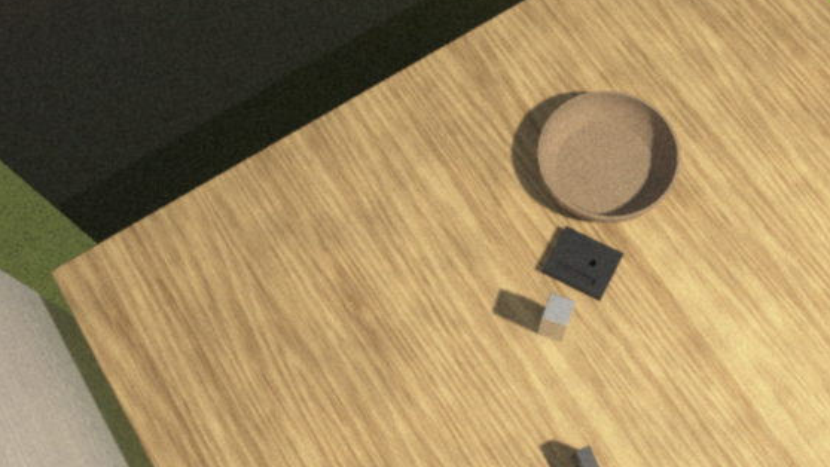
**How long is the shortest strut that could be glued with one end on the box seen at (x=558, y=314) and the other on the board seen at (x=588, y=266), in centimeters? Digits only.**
3

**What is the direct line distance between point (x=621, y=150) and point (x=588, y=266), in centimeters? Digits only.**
14

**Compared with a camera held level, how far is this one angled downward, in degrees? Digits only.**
68

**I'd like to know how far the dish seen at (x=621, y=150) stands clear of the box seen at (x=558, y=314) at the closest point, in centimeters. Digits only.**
10

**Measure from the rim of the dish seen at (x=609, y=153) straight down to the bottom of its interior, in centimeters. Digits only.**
3

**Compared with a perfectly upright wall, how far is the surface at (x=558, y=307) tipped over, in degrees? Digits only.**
90

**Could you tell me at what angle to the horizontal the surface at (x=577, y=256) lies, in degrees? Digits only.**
0

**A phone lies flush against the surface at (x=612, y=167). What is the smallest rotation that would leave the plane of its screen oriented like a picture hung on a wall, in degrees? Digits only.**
90

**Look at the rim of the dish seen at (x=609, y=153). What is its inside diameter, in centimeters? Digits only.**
14

